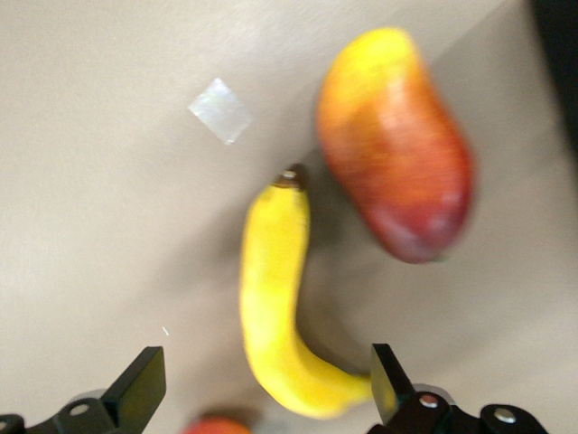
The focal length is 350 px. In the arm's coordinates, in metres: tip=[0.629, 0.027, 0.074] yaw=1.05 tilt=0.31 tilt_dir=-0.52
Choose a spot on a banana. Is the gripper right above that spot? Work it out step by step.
Banana: at (272, 272)
Spot straight below the gripper: (273, 301)
Error right in the picture ≈ 0.001 m
Error up in the picture ≈ 0.019 m
Picture right, in the arm's axes = (cos(yaw), sin(yaw)) = (cos(1.05), sin(1.05)) = (0.498, 0.867)
Picture up, in the arm's axes = (-sin(yaw), cos(yaw)) = (-0.867, 0.498)
Move = error right × picture right + error up × picture up = 0.001 × (0.498, 0.867) + 0.019 × (-0.867, 0.498) = (-0.016, 0.010) m
Target = tip + move = (0.629, 0.027) + (-0.016, 0.010) = (0.613, 0.037) m
Distance to move = √((-0.016)² + 0.010²) = 0.019 m
Lined up (within 0.02 m)? 0.019 < 0.02, so yes
